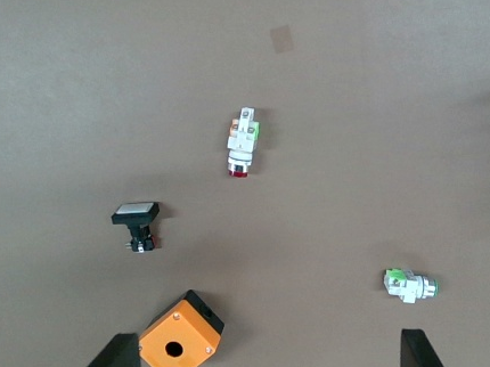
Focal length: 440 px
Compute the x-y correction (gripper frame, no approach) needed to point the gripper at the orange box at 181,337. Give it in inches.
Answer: It's 5.2 in left and 6.5 in down in the gripper's frame.
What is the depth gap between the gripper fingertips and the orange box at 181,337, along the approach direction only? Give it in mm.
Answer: That'd be 350 mm.
